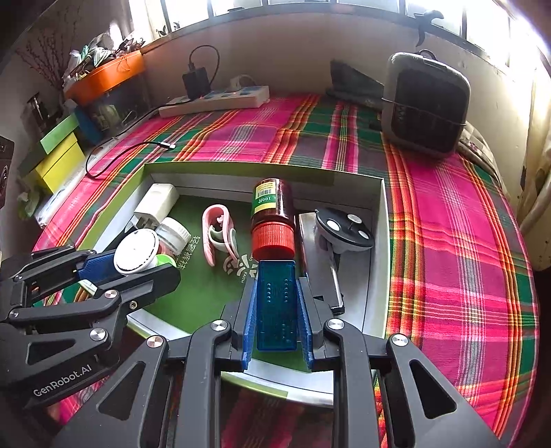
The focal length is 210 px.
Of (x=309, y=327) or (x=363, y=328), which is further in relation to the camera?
(x=363, y=328)

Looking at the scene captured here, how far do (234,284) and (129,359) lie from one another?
9.4 cm

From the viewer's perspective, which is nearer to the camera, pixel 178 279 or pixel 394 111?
pixel 178 279

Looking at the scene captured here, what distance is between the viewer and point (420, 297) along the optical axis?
120 mm

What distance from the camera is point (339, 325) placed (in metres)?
0.076

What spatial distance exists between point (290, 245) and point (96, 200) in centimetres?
30.7

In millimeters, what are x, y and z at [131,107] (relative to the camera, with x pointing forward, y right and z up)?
(434, -417, 361)

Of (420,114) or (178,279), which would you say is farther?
(420,114)

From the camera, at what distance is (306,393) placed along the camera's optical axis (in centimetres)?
9.2

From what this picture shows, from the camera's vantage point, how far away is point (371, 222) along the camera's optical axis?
15.7 cm

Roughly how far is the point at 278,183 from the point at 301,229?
0.037m

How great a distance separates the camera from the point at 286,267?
124 mm

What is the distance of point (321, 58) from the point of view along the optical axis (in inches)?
12.32

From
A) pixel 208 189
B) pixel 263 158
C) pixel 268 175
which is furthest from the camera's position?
pixel 263 158

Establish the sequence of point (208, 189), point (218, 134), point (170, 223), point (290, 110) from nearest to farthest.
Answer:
point (170, 223), point (208, 189), point (218, 134), point (290, 110)

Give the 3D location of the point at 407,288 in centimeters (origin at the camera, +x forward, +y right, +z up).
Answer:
(12.6, 9.5, -4.1)

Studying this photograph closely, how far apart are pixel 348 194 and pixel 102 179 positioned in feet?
1.246

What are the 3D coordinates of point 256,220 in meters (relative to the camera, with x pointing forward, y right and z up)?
(0.138, -0.012, 0.007)

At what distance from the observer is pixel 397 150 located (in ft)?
0.752

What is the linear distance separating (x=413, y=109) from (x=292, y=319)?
0.859 feet

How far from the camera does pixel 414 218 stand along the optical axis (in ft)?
0.526

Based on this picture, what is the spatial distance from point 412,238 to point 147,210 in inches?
9.14

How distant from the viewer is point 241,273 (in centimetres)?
14.6
